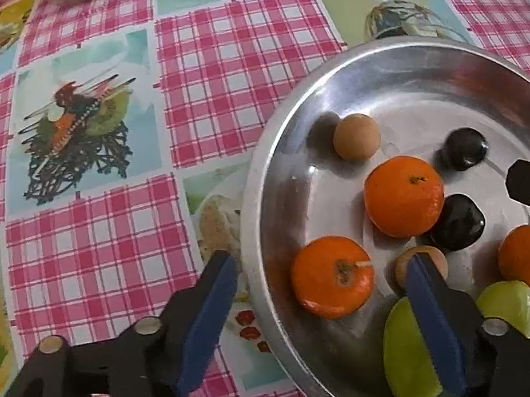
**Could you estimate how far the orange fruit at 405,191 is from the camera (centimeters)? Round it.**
16 centimeters

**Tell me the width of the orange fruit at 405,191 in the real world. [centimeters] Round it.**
4 centimeters

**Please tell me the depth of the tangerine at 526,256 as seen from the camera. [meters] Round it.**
0.16 meters

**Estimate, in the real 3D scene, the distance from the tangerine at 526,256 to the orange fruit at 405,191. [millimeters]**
79 millimeters

